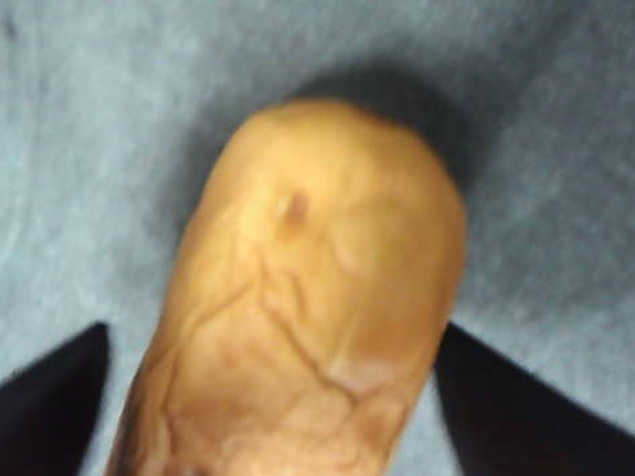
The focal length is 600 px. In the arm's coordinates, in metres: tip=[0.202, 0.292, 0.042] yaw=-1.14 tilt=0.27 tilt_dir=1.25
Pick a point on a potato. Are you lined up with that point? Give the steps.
Potato: at (298, 344)
Spot straight below the gripper: (273, 339)
Error right in the picture ≈ 0.009 m
Error up in the picture ≈ 0.011 m
Picture right, in the arm's axes = (cos(yaw), sin(yaw)) = (cos(-1.14), sin(-1.14)) = (0.418, -0.909)
Picture up, in the arm's axes = (-sin(yaw), cos(yaw)) = (0.909, 0.418)
Move = error right * picture right + error up * picture up = 0.009 * (0.418, -0.909) + 0.011 * (0.909, 0.418) = (0.014, -0.004) m
New position = tip + move = (0.202, 0.292) + (0.014, -0.004) = (0.216, 0.288) m
Distance to move = sqrt(0.014^2 + (-0.004)^2) = 0.015 m
Lined up (within 0.02 m)? 0.015 < 0.02, so yes
